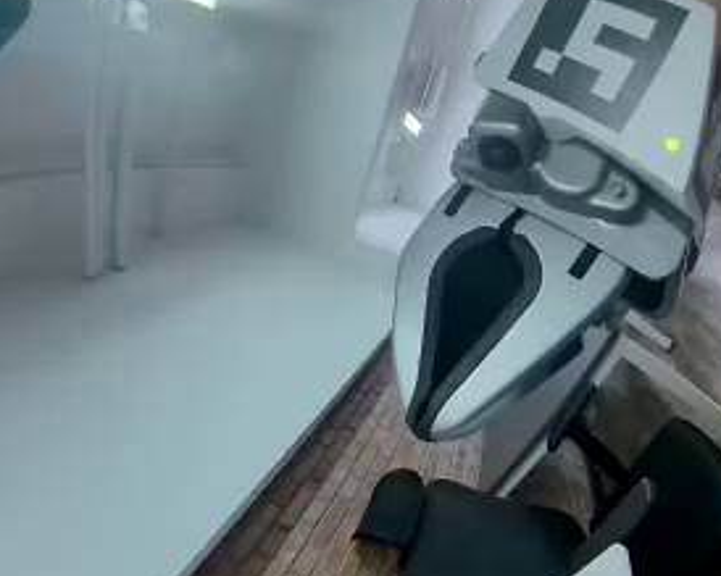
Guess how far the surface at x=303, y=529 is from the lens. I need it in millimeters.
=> 996 mm
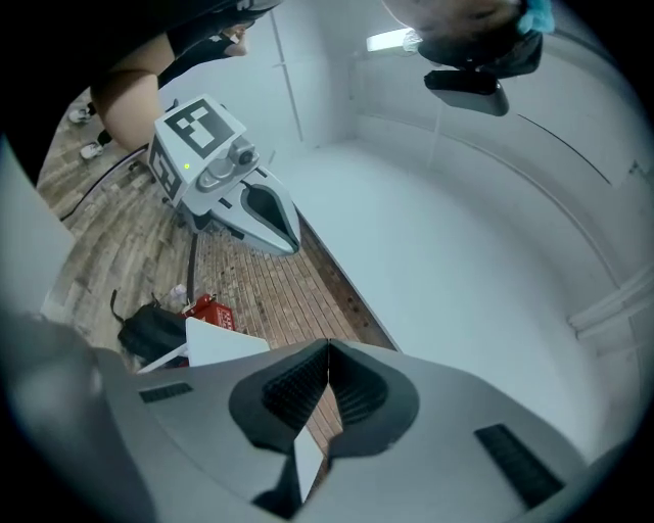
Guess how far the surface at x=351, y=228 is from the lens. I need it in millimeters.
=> 1143 mm
